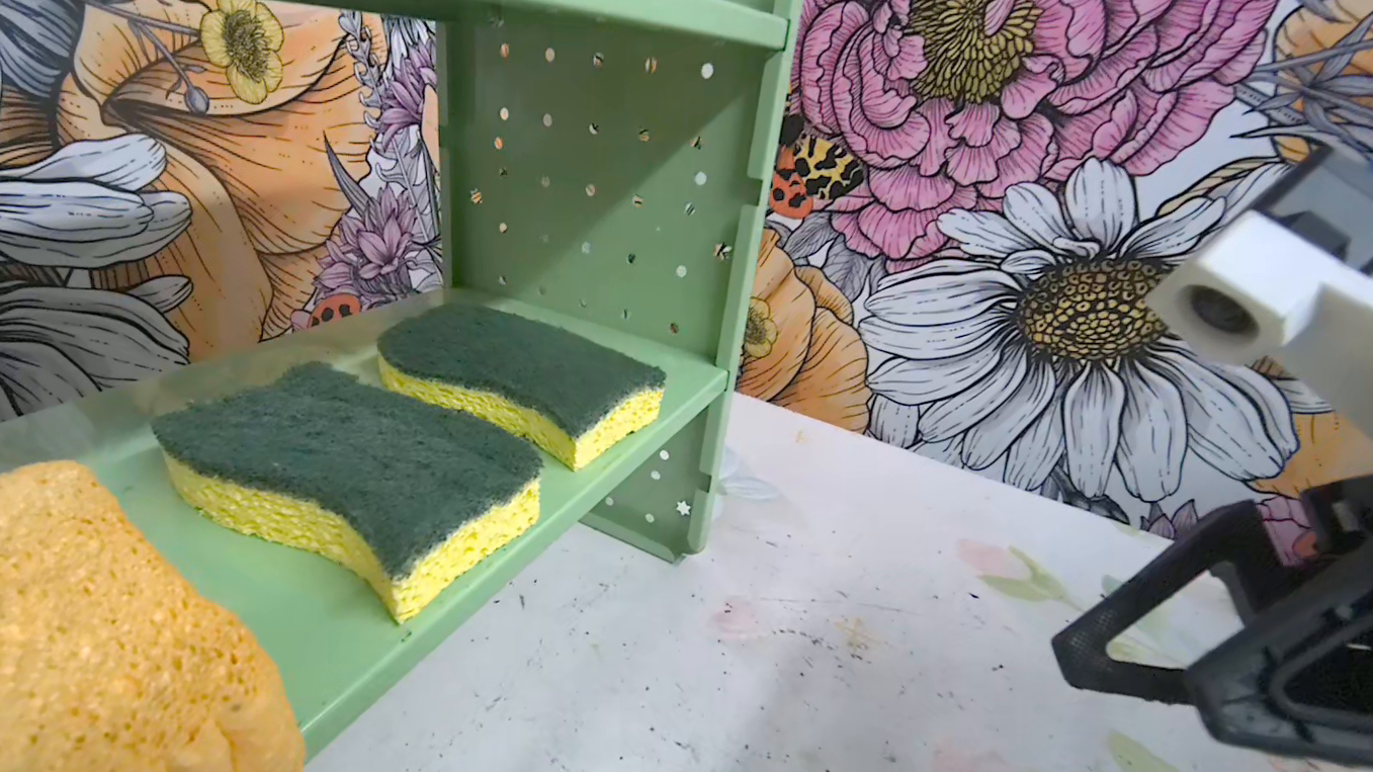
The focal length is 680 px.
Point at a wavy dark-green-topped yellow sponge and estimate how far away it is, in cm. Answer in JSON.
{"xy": [319, 463], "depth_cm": 20.2}
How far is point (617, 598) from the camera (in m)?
0.40
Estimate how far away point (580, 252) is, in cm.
39.6
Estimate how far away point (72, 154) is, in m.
0.40
